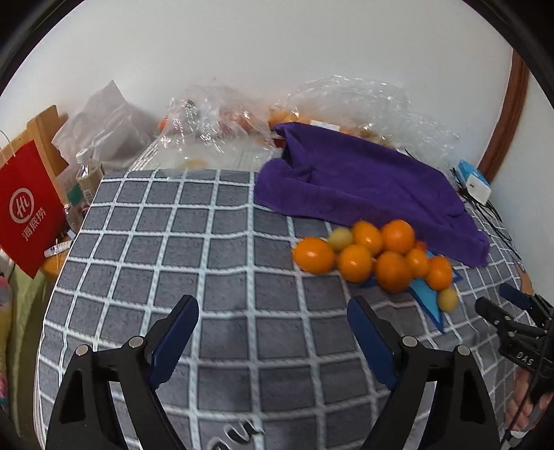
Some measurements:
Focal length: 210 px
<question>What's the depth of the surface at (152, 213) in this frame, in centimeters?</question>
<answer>20.3 cm</answer>
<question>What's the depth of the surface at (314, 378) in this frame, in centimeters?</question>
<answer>12.3 cm</answer>
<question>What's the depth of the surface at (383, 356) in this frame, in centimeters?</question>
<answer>6.5 cm</answer>
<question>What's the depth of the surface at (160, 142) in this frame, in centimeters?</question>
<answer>24.5 cm</answer>
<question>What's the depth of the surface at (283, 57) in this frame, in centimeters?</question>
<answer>33.2 cm</answer>
